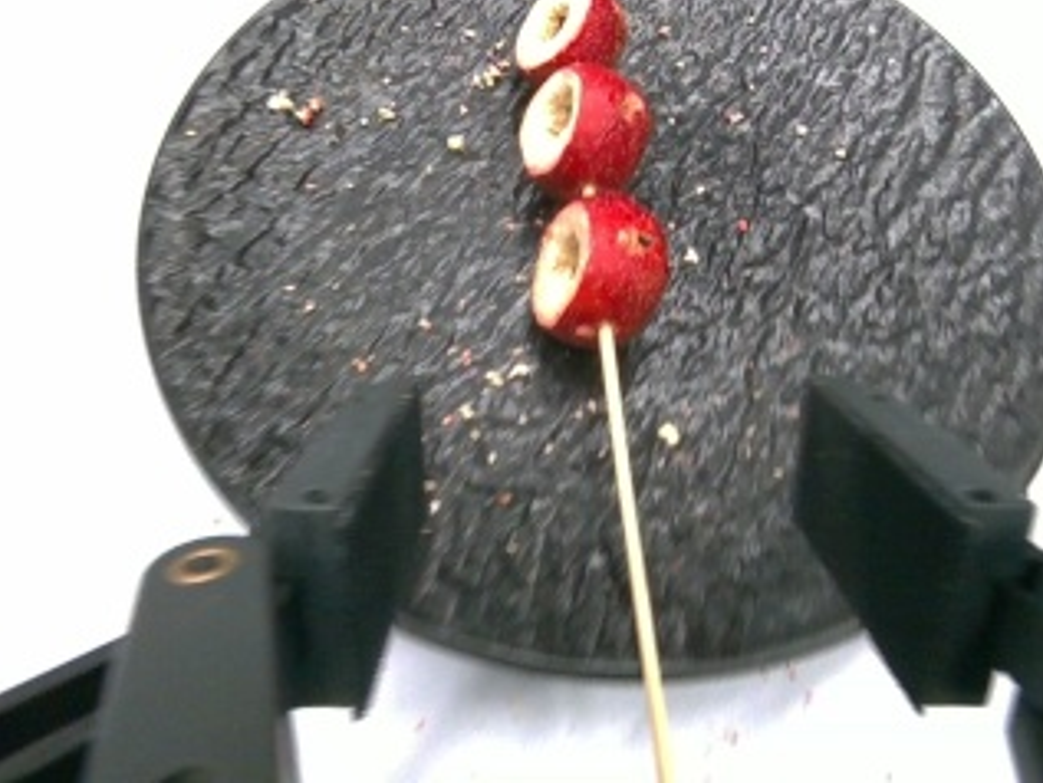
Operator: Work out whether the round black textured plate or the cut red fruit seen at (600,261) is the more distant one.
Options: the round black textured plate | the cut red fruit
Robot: the round black textured plate
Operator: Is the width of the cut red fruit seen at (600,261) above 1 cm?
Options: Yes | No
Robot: Yes
